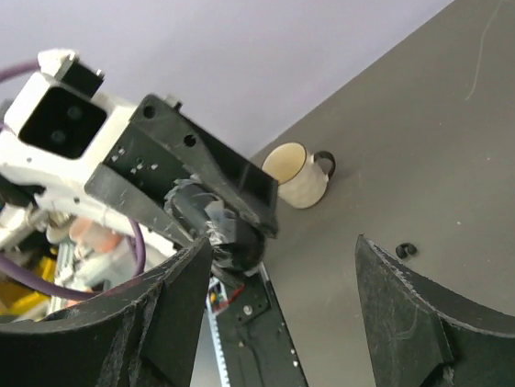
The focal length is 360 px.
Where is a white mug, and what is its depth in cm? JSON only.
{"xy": [291, 165], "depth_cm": 60.4}
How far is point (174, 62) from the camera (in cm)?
66.9
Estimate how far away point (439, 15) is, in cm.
72.2
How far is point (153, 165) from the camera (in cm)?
23.4
